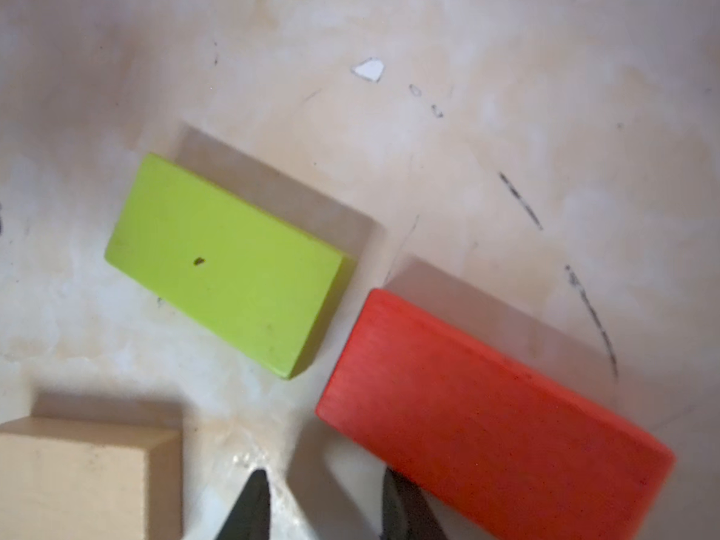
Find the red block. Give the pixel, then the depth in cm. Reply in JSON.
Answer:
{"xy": [495, 440], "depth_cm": 8.3}

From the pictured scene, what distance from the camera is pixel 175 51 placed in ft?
0.393

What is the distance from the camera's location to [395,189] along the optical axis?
104 millimetres

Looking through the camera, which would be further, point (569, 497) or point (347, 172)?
point (347, 172)

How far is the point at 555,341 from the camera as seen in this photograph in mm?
95

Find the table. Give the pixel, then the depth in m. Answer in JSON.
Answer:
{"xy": [676, 97], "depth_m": 0.093}

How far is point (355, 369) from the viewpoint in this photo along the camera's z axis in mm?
88

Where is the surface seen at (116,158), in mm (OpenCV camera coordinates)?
(-78, -33, 122)

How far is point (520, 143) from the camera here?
0.099 m

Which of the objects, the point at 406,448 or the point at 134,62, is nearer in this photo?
the point at 406,448

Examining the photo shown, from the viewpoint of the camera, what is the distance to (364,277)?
0.104 meters

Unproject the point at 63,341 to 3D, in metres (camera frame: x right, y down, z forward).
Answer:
(-0.096, 0.022, 0.123)

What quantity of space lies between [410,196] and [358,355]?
39 mm

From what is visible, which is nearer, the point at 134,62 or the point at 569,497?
the point at 569,497

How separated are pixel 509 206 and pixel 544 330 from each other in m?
0.027

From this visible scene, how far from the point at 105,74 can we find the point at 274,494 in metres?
0.131

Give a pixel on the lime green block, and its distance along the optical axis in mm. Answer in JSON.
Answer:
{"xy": [228, 264], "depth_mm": 96}

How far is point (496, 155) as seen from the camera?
10.0 cm

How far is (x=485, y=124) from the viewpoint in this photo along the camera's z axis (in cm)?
10.1

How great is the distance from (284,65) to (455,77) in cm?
4.6
